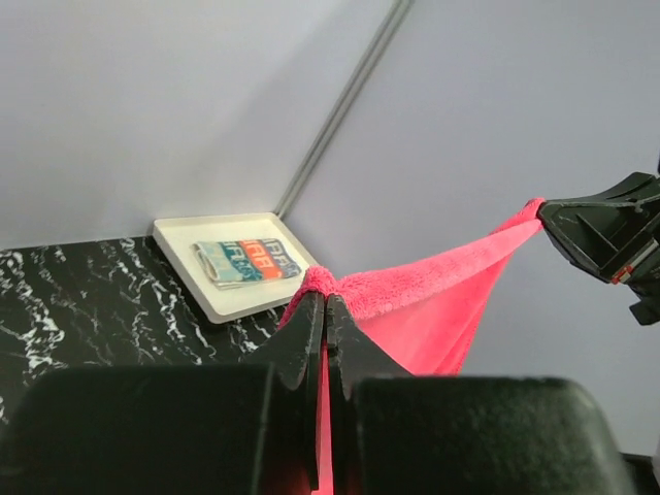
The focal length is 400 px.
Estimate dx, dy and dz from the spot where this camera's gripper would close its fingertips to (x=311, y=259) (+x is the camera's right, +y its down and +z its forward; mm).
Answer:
(-52, 2, 955)

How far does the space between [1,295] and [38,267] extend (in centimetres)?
8.2

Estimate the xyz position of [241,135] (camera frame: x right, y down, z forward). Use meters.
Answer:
(-0.196, -0.253, 0.875)

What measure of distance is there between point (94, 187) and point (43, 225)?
4.40 inches

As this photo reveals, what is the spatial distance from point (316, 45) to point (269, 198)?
425 millimetres

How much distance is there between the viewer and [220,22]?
0.659m

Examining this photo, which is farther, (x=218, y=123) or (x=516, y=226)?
(x=218, y=123)

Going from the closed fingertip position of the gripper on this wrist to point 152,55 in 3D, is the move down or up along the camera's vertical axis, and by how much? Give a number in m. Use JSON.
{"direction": "up", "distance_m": 0.329}

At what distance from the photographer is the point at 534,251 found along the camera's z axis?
813 millimetres

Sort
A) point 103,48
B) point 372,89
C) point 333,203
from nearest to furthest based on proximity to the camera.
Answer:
point 103,48 → point 372,89 → point 333,203

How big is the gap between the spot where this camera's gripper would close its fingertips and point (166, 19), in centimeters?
63.6

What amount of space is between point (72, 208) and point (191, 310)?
289 mm

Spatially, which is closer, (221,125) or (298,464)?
(298,464)

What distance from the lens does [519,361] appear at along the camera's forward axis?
2.822 ft

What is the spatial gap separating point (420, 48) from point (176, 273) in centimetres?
72.9

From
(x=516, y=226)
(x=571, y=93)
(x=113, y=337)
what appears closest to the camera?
(x=516, y=226)

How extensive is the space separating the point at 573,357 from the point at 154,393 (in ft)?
3.068

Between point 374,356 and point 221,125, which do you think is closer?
point 374,356

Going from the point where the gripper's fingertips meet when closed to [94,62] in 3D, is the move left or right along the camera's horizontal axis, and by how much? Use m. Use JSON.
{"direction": "left", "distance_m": 0.345}

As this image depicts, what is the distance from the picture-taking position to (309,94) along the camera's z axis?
91.8 centimetres

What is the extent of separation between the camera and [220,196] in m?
0.975

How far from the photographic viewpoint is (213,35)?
0.668 m

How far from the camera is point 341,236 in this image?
1079 mm

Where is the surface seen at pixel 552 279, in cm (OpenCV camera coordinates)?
(44.3, 5.7, 80.2)

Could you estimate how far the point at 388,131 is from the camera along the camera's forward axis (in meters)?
0.958

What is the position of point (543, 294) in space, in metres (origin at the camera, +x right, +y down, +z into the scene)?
(0.433, 0.088, 0.814)

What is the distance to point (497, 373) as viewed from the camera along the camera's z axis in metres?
0.890
